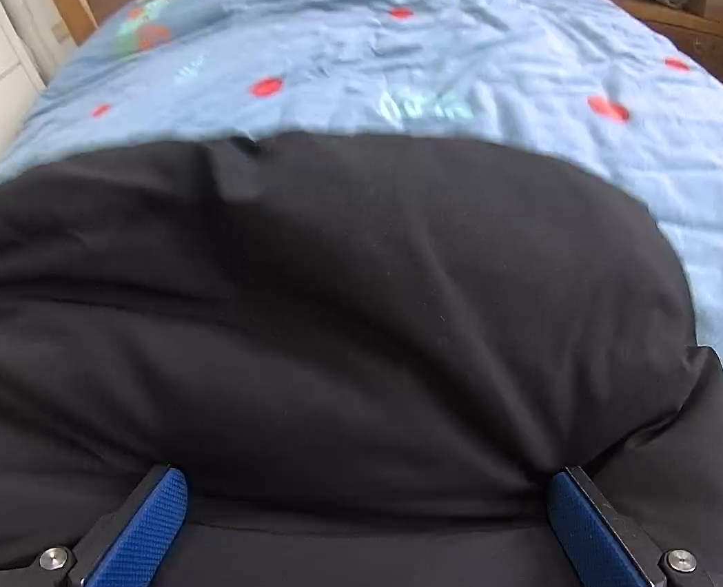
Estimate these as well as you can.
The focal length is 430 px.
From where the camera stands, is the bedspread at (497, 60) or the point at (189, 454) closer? The point at (189, 454)
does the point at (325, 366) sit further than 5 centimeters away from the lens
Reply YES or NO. YES
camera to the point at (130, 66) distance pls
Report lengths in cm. Roughly 75.8 centimeters
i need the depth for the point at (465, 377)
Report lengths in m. Roughly 0.100 meters
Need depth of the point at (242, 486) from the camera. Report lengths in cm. Roughly 10.4 centimeters
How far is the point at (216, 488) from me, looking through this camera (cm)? Roughly 10.5 centimeters
